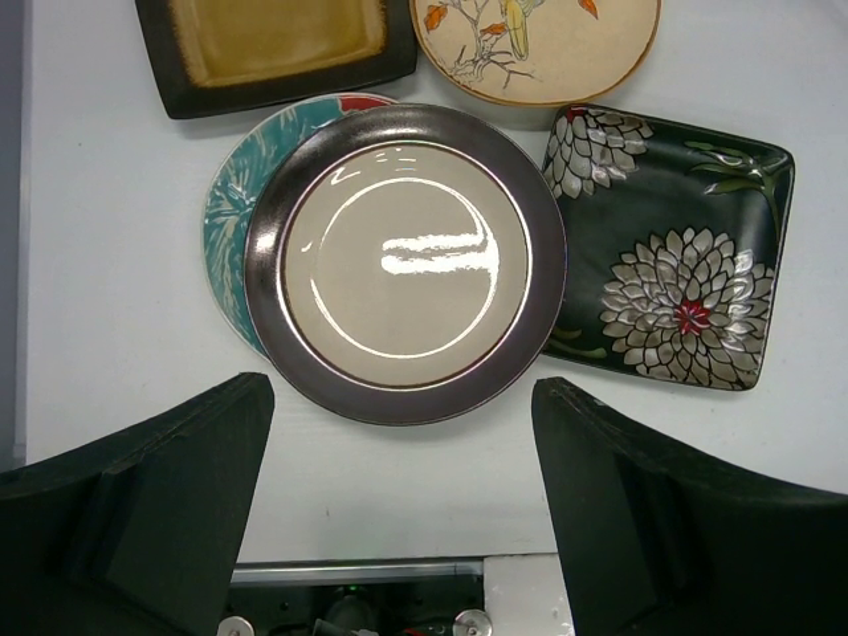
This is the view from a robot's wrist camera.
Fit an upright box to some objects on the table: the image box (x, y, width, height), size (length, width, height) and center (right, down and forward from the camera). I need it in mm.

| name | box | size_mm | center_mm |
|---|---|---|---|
| teal round plate | [203, 93, 192, 263] | [206, 88, 25] | [-111, -86, 389] |

